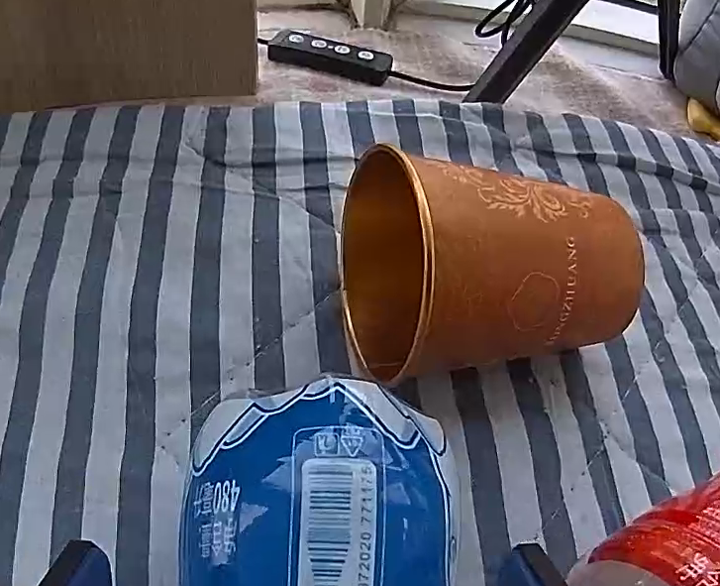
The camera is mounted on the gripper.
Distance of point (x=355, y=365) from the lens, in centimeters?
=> 20 centimeters
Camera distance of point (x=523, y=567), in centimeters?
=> 10 centimeters
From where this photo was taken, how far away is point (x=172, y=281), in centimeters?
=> 22 centimeters
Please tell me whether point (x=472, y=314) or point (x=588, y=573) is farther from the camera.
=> point (x=472, y=314)
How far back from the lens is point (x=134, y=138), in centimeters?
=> 26 centimeters
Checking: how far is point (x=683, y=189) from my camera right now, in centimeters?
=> 28 centimeters
